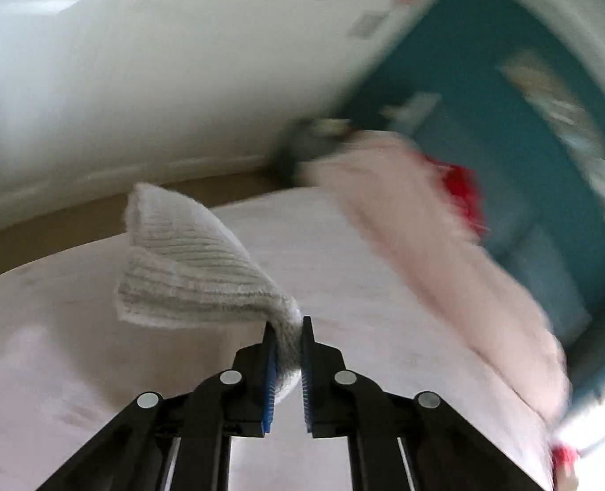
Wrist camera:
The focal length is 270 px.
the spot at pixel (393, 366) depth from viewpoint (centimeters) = 40
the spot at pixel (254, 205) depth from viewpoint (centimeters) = 47
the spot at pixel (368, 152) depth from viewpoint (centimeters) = 82
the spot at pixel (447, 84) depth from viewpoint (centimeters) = 125
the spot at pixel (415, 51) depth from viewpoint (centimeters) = 128
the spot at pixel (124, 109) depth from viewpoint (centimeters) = 61
